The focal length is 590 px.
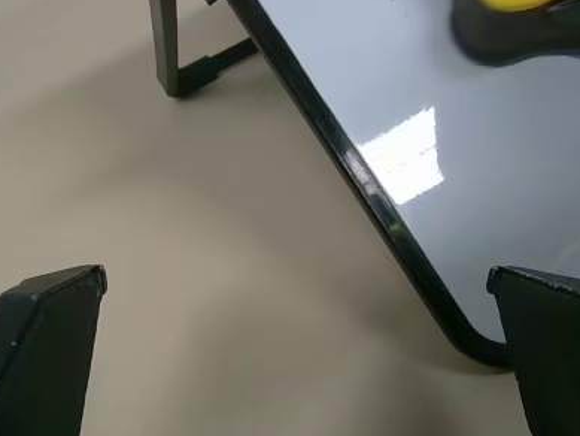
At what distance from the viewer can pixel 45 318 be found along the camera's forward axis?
73 millimetres

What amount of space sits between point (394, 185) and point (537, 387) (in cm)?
5.3

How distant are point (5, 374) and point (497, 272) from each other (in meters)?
0.082

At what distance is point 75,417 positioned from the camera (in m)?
0.082

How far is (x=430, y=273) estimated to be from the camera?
123mm

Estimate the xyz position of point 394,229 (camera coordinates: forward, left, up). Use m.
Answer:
(0.126, -0.022, -0.003)

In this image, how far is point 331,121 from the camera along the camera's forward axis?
0.131 meters

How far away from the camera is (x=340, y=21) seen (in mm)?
138

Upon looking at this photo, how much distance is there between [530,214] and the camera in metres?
0.130

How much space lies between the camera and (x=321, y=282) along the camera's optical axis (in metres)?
0.149

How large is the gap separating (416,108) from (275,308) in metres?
0.059

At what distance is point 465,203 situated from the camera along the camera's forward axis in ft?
0.424

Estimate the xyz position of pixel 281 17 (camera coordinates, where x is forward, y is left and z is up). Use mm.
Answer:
(137, 2, 46)

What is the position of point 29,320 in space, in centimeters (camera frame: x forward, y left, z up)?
(7.0, 3.2, -1.3)

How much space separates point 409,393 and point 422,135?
0.185 ft

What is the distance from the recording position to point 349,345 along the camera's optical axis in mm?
136

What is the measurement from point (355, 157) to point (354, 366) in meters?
0.047

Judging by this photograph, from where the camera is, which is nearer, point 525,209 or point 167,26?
point 525,209
